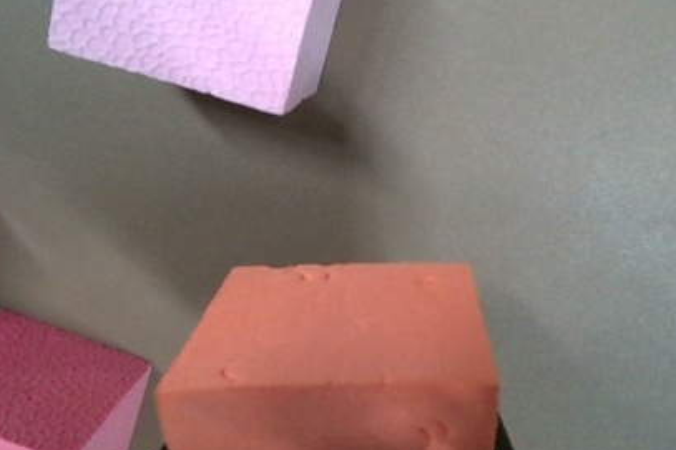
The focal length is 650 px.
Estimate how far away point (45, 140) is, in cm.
22.3
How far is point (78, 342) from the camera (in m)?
0.237
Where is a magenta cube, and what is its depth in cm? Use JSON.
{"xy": [24, 401], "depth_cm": 20.2}
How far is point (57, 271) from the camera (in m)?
0.234
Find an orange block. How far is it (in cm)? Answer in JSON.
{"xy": [329, 392], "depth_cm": 10.9}
